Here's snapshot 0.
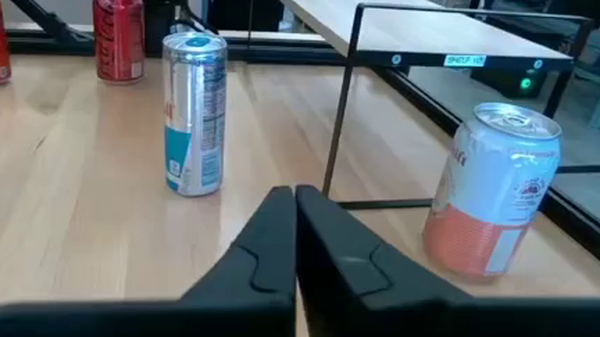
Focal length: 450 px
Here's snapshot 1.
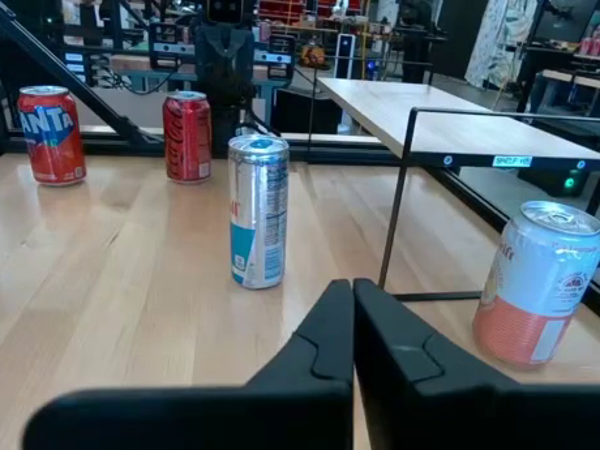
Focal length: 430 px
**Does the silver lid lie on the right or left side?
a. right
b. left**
a

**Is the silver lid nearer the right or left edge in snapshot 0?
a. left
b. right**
b

